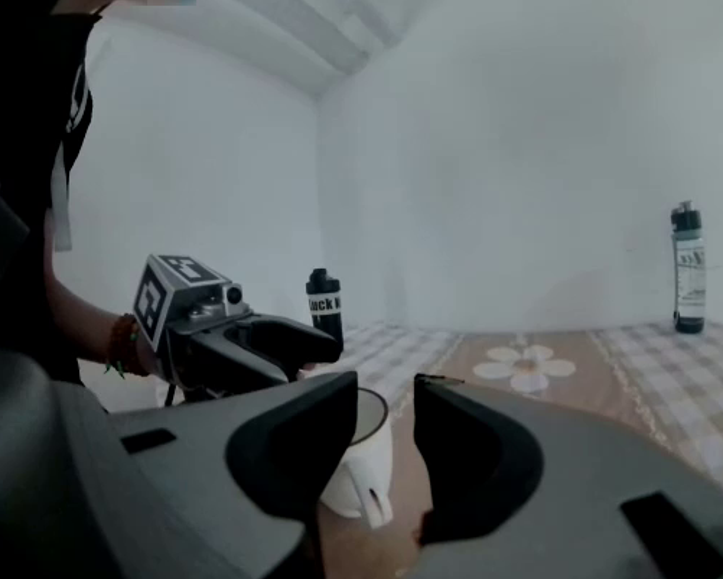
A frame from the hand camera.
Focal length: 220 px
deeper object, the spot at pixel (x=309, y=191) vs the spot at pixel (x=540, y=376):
spot at pixel (x=309, y=191)
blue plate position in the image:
not in view
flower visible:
yep
